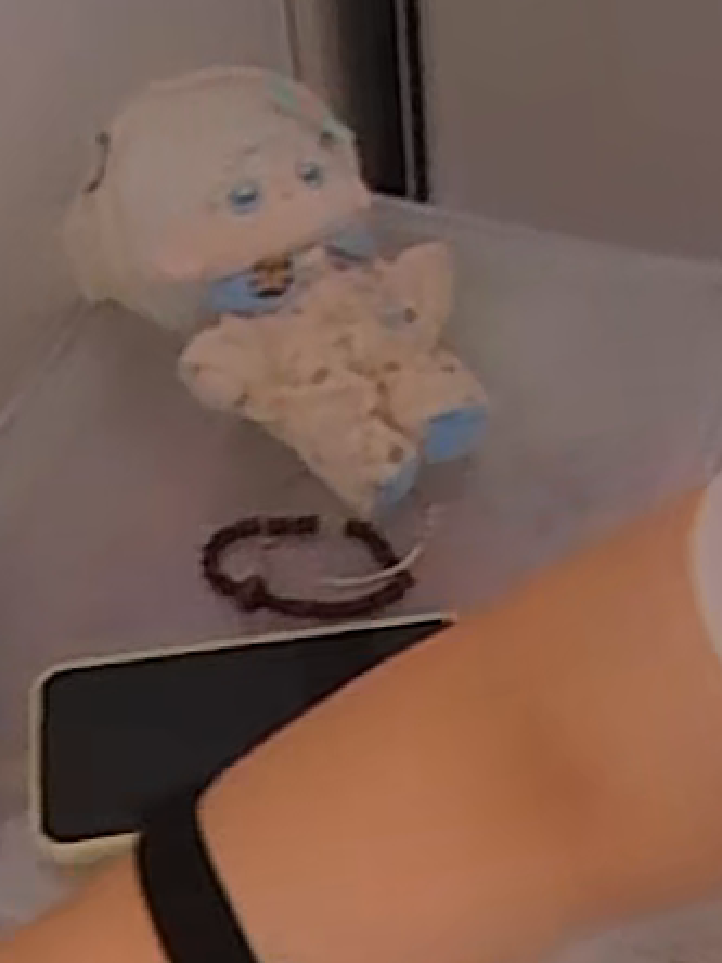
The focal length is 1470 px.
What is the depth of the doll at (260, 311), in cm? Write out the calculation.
Edge pixels: (116, 113), (471, 449)
Physical size ≈ 20.5 cm
Apparent size = √((471 - 116)² + (449 - 113)²) = 489 px
Depth = focal length · physical size / apparent size = 1470 · 20.5 / 489 = 61.6 cm
